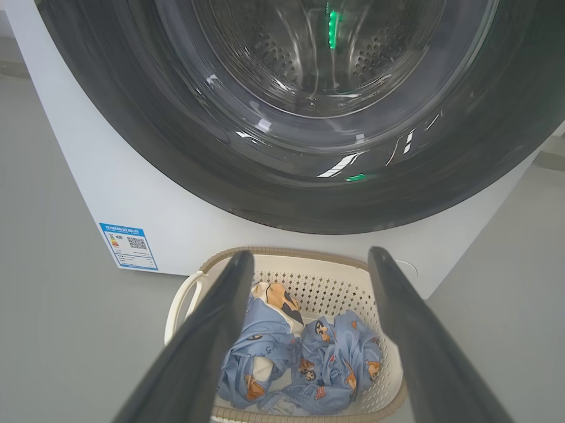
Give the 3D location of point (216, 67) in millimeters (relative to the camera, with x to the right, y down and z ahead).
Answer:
(-69, -153, 314)

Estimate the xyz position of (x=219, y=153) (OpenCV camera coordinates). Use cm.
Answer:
(-6.9, -6.4, 33.1)

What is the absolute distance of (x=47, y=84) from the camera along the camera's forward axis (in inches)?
12.91

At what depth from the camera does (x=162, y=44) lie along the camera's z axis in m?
0.282

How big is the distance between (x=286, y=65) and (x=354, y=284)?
0.339m

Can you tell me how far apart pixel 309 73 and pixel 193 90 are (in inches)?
5.00

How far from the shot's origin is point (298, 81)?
1.096 feet

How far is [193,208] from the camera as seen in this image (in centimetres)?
43.0

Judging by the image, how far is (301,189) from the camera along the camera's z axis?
0.343m

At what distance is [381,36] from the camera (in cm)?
29.2

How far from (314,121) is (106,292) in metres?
0.461

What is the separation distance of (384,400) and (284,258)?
0.760ft

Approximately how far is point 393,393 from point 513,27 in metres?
0.400

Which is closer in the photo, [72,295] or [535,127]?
[535,127]

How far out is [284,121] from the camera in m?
0.347

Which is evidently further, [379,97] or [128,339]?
[128,339]

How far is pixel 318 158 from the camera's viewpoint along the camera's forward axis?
1.108 ft

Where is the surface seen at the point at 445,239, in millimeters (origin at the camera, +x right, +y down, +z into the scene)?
(252, 45, 429)

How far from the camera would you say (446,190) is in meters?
0.311

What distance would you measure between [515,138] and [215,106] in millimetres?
309

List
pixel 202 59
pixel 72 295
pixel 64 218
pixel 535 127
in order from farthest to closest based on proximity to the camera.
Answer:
pixel 64 218 → pixel 72 295 → pixel 202 59 → pixel 535 127

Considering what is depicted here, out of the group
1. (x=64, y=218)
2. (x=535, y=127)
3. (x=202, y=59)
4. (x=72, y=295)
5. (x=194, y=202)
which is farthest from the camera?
(x=64, y=218)

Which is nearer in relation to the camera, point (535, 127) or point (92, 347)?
point (535, 127)
